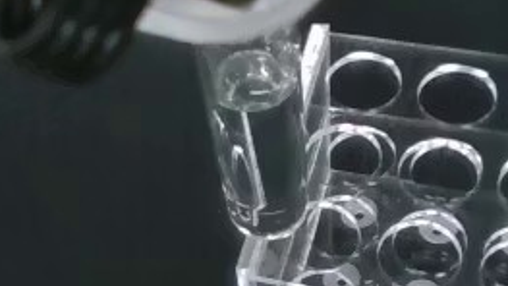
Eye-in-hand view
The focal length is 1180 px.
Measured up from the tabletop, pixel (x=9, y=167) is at 0 mm.
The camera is 327 mm above the tabletop.
